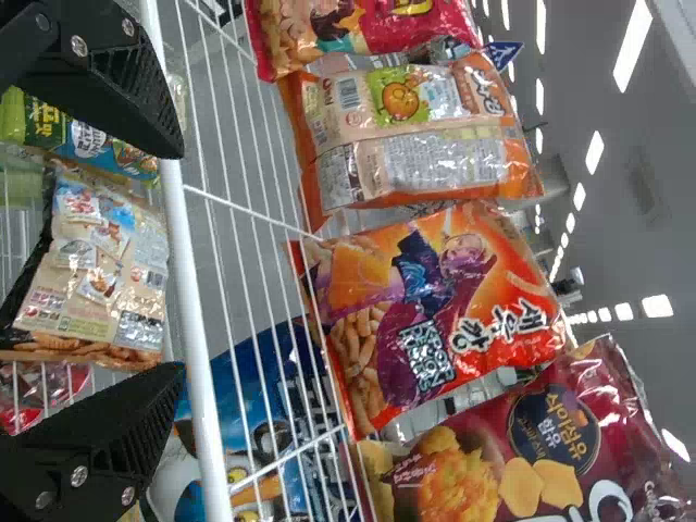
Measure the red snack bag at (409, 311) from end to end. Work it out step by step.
True size ~ 19.7 cm
Opposite edges: (327, 339), (538, 268)
Size in pixels = sqrt((538 - 327)**2 + (339 - 268)**2) = 223 px
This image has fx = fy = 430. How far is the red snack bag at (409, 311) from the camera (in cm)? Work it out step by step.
Depth = focal length * true size / size in pixels = 430 * 19.7 / 223 = 38.0 cm
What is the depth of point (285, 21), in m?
0.39
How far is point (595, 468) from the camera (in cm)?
32.3
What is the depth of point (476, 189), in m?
0.37
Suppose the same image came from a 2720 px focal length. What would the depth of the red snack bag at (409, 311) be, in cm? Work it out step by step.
Depth = focal length * true size / size in pixels = 2720 * 19.7 / 223 = 240.3 cm
